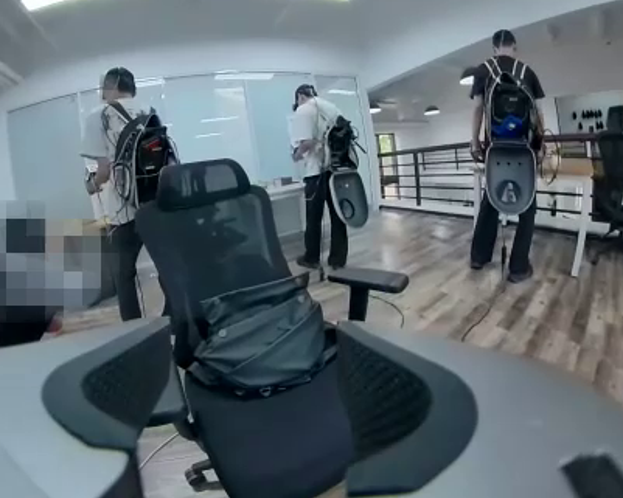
Do you have the bag in sight? Reply YES or NO. YES
